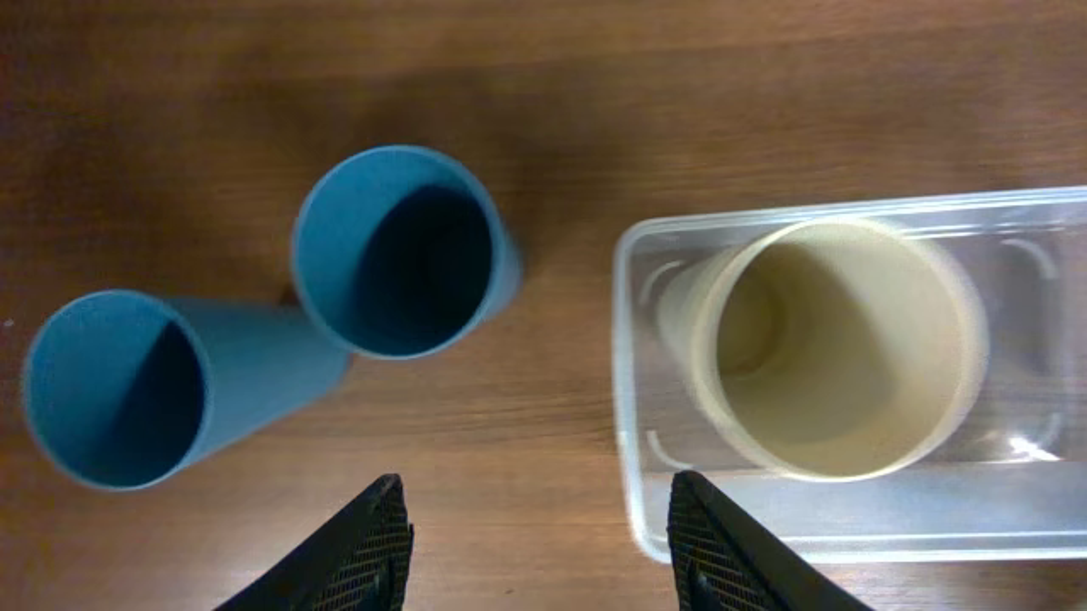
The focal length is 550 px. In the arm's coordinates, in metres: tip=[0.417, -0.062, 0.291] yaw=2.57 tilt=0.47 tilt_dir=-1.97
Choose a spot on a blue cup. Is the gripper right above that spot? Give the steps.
Blue cup: at (160, 375)
Going straight down, the gripper lands at: (579, 356)
Error right in the picture ≈ -0.241 m
Error up in the picture ≈ -0.008 m
Picture right, in the arm's axes = (cos(yaw), sin(yaw)) = (cos(2.57), sin(2.57)) = (-0.841, 0.541)
Picture up, in the arm's axes = (-sin(yaw), cos(yaw)) = (-0.541, -0.841)
Move = error right × picture right + error up × picture up = -0.241 × (-0.841, 0.541) + (-0.008) × (-0.541, -0.841) = (0.207, -0.124) m
New position = tip + move = (0.417, -0.062) + (0.207, -0.124) = (0.624, -0.186) m
Length of the move = √(0.207² + (-0.124)²) = 0.241 m
Lined up (within 0.02 m)? 0.241 ≥ 0.02, so no
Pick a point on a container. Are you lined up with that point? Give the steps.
Container: at (982, 503)
Going straight down, the gripper lands at: (579, 356)
Error right in the picture ≈ 0.242 m
Error up in the picture ≈ -0.079 m
Picture right, in the arm's axes = (cos(yaw), sin(yaw)) = (cos(2.57), sin(2.57)) = (-0.841, 0.541)
Picture up, in the arm's axes = (-sin(yaw), cos(yaw)) = (-0.541, -0.841)
Move = error right × picture right + error up × picture up = 0.242 × (-0.841, 0.541) + (-0.079) × (-0.541, -0.841) = (-0.161, 0.197) m
New position = tip + move = (0.417, -0.062) + (-0.161, 0.197) = (0.256, 0.135) m
Length of the move = √((-0.161)² + 0.197²) = 0.254 m
Lined up (within 0.02 m)? 0.254 ≥ 0.02, so no
